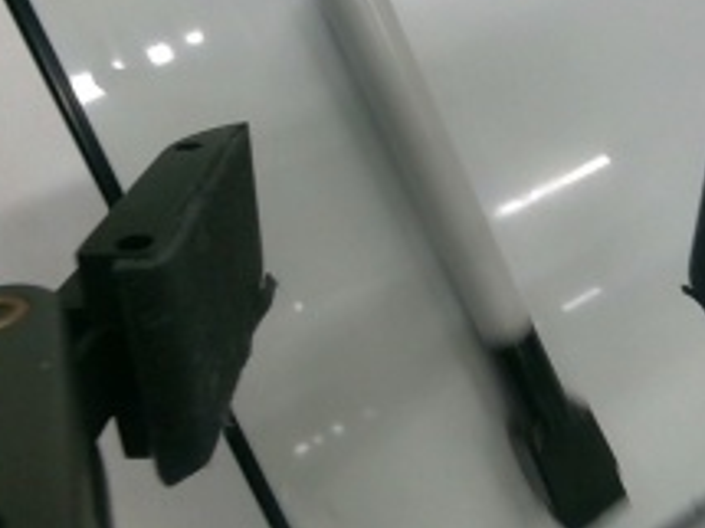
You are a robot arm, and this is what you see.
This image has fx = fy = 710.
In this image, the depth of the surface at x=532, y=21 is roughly 13.3 cm.
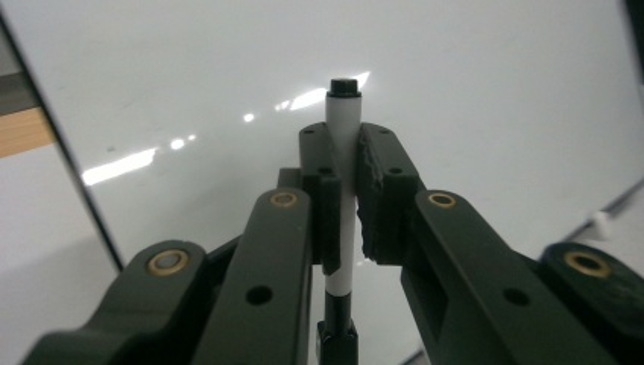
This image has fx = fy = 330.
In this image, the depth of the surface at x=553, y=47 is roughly 23.3 cm.
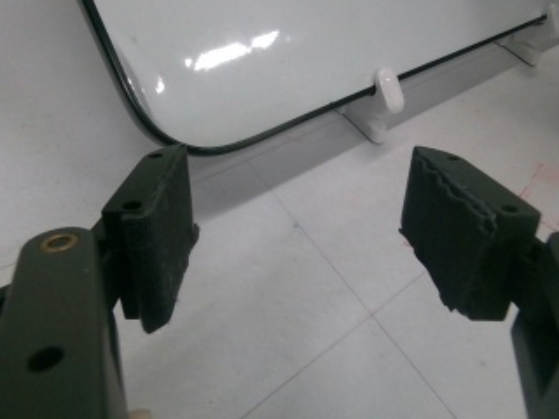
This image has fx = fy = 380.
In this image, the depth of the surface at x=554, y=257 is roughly 6.9 cm.
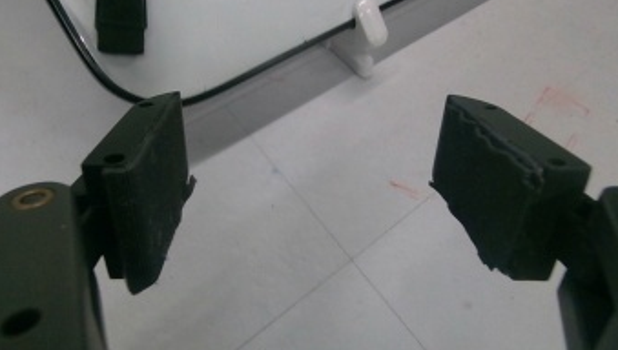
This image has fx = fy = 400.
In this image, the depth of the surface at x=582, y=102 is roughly 22.0 cm.
